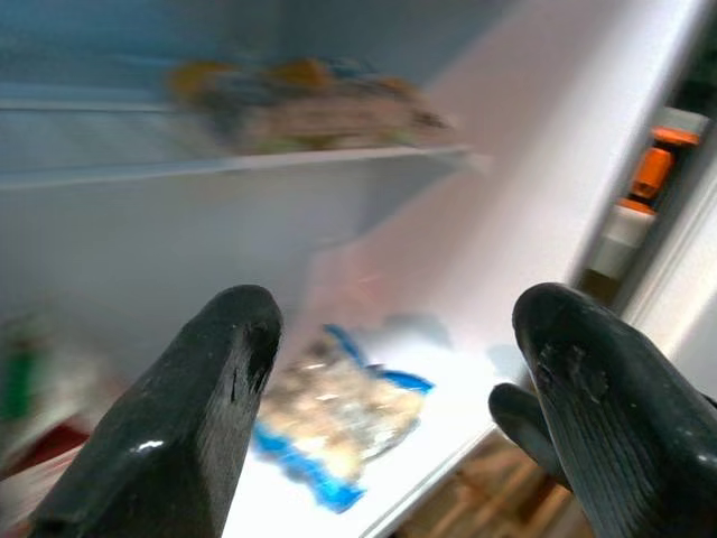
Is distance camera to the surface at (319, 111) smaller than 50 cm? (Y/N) Y
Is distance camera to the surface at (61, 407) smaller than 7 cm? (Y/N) N
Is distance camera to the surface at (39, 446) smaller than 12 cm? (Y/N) N
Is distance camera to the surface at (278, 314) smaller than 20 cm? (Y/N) Y
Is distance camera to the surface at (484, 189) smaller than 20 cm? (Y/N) N
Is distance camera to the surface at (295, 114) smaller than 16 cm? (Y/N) N
